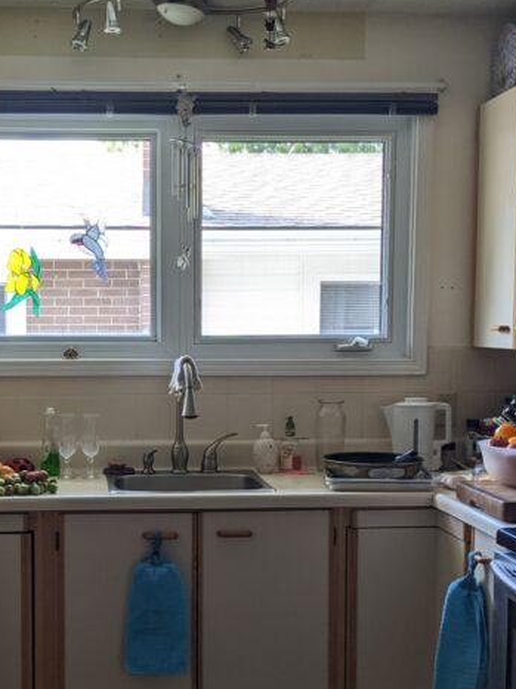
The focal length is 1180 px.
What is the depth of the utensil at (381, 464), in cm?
367.9
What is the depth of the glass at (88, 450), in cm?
387.5
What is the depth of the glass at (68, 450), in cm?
375.5
